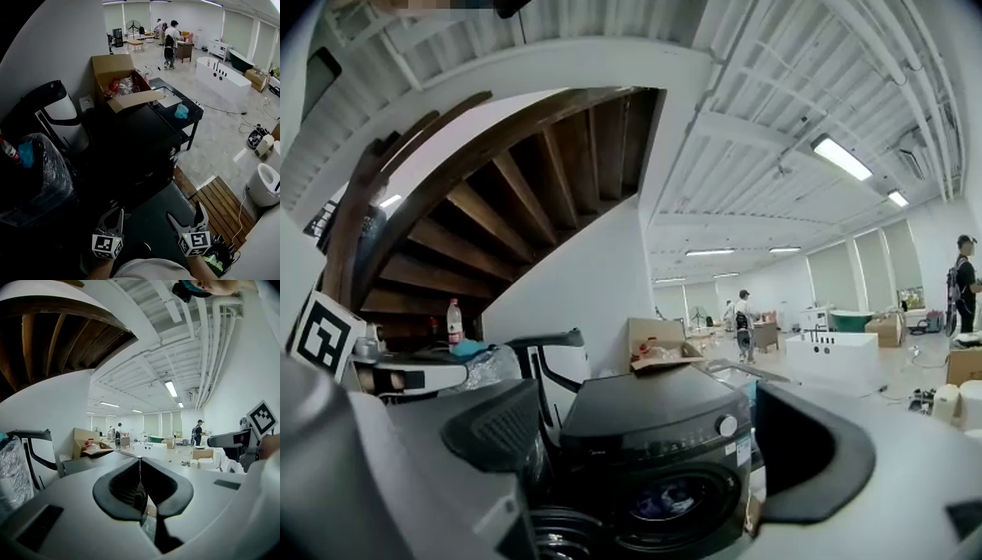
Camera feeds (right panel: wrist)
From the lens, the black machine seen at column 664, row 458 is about 1.3 feet away.
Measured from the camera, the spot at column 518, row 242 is 4.8 feet away.
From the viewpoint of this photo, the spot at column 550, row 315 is 5.9 feet away.
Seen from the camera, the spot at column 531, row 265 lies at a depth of 5.9 feet.
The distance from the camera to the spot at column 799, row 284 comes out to 14.3 feet.
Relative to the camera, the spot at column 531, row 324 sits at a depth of 5.7 feet.
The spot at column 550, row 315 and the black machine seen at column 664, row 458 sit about 5.4 feet from each other.
